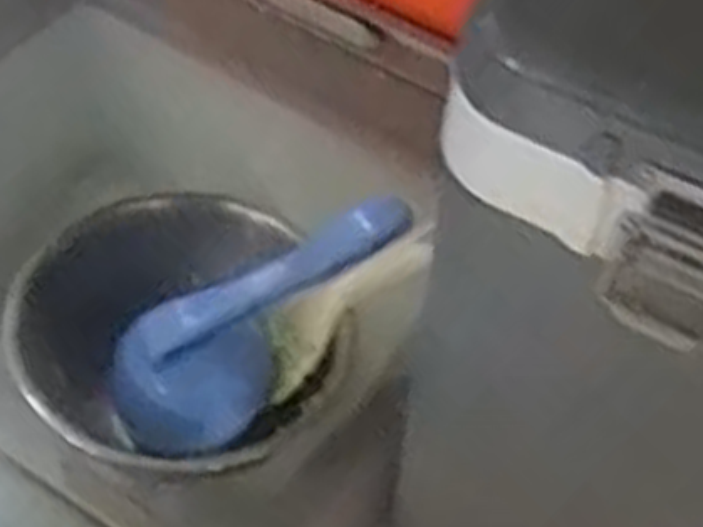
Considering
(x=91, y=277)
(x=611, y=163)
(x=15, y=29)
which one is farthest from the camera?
(x=15, y=29)

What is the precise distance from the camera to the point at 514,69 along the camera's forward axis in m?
0.468

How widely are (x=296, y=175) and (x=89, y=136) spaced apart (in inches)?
6.88

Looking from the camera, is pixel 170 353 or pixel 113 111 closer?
pixel 170 353

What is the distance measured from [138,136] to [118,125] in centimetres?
1.9

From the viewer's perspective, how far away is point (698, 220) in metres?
0.448

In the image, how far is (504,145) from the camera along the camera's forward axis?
48.0cm

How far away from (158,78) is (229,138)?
0.077 meters

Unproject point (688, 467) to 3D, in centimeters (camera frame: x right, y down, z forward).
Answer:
(15.5, 9.4, 61.8)

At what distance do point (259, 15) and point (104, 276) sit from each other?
291 millimetres

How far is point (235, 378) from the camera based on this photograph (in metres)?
0.749

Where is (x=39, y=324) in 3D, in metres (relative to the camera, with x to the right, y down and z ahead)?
(-0.211, 0.041, 0.882)

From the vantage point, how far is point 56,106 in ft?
3.455

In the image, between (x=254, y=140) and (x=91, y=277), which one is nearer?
(x=91, y=277)

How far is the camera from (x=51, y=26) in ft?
3.408

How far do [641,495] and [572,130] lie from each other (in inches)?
9.14

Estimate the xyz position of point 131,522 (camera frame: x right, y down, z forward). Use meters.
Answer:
(-0.128, 0.151, 0.762)

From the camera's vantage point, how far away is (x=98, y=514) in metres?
0.766

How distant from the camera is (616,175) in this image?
0.449m

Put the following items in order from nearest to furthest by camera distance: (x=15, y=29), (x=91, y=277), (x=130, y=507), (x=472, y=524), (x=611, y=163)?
(x=611, y=163) → (x=472, y=524) → (x=130, y=507) → (x=91, y=277) → (x=15, y=29)

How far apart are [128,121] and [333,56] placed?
0.576 ft

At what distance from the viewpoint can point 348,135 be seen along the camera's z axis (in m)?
1.110
